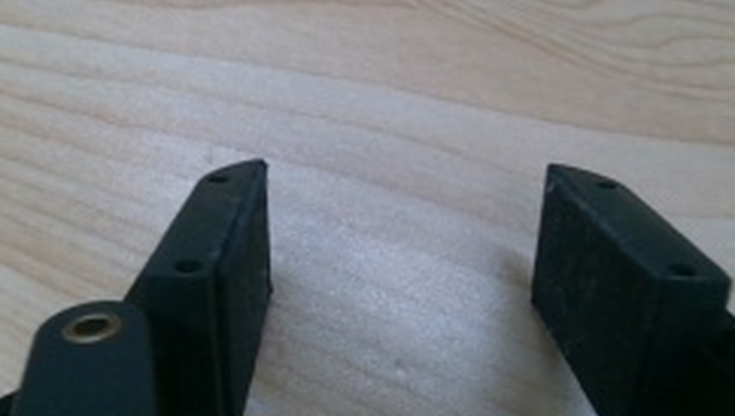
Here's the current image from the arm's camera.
Q: Please report the distance between the lens and the spot at pixel <478, 411>. Use inches.
A: 4.0 inches
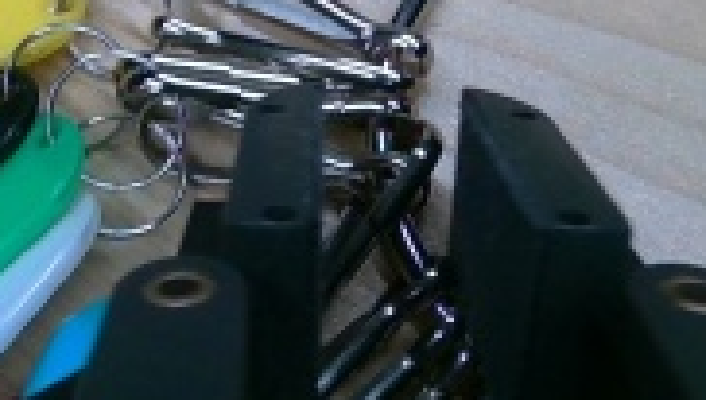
Q: Please report the distance between the lens and the spot at pixel <451, 106>. Use inches.
A: 4.6 inches
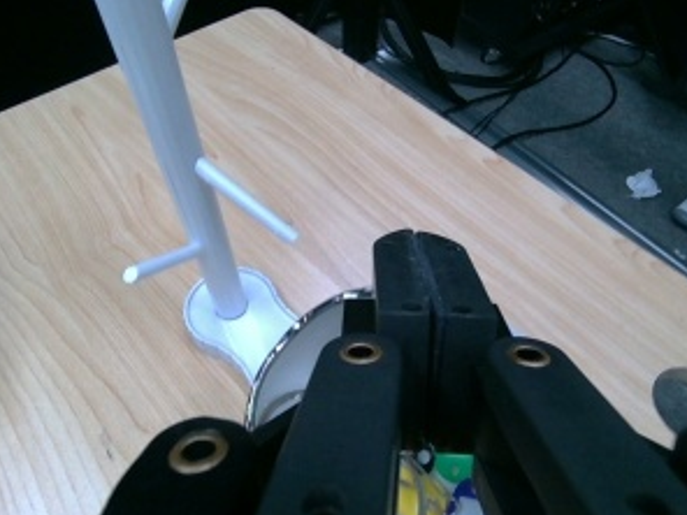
Q: Please report the distance between the lens and the spot at pixel <384, 89>. Use inches.
A: 18.6 inches
